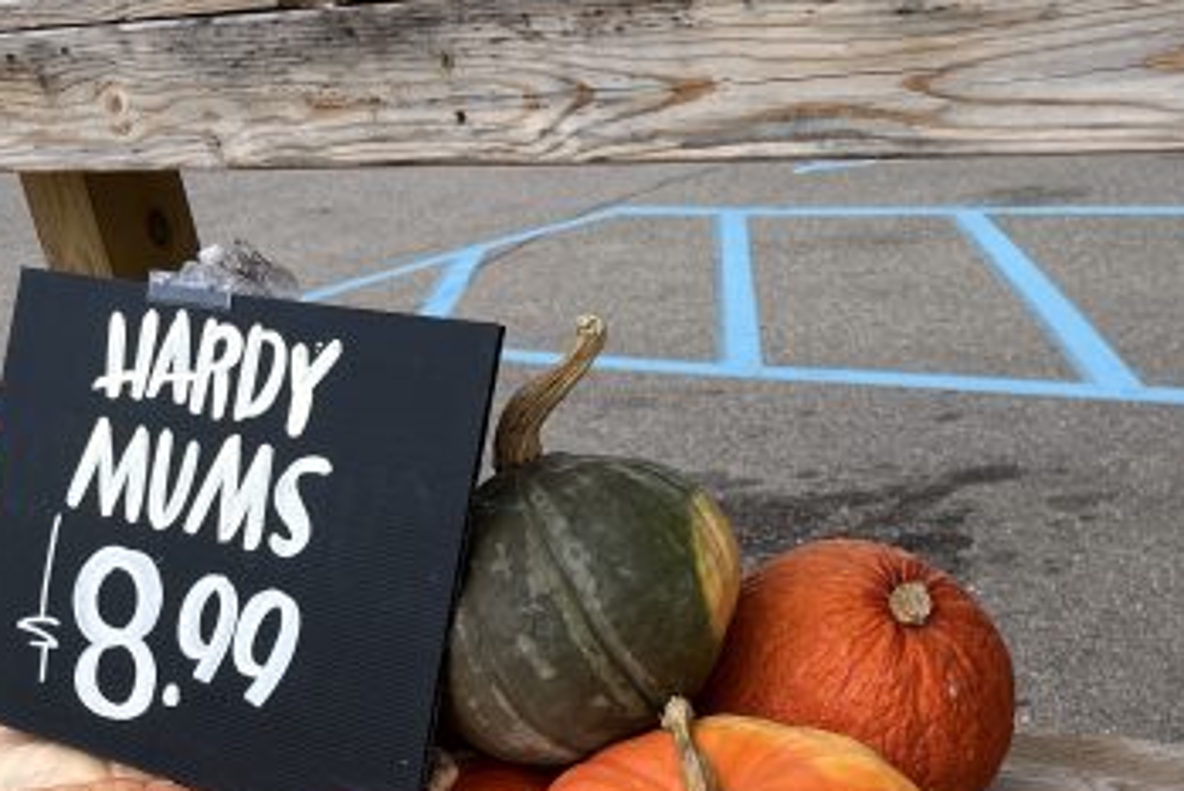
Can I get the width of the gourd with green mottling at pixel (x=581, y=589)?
About 15 cm.
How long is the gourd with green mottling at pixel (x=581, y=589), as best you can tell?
About 25 cm.
